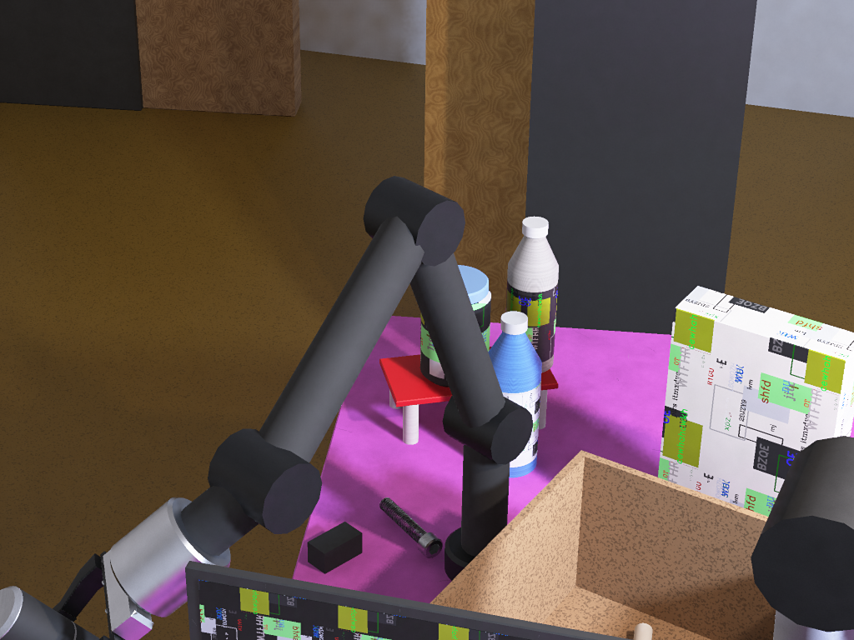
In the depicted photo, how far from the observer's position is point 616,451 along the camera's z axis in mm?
2127

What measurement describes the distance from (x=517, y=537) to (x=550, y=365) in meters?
0.462

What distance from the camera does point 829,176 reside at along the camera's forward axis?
4557mm

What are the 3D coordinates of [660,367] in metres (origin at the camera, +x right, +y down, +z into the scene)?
(0.298, 0.061, 2.288)

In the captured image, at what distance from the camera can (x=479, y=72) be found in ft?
10.393

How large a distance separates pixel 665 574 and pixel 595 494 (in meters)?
0.108

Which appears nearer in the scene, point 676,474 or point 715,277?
point 676,474

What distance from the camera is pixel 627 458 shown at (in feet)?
6.935

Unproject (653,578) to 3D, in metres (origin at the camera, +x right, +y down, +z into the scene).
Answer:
(0.232, 0.265, 1.841)

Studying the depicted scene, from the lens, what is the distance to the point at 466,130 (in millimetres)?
3227

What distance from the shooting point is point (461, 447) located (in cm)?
212.9

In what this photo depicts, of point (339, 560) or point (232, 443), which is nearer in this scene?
point (232, 443)

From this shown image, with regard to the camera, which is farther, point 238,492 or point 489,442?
point 489,442

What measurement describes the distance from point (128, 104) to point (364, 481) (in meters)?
2.966

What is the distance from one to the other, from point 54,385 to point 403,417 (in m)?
1.717

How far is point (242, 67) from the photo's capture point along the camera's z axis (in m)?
4.768

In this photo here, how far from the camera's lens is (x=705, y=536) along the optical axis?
1780 millimetres
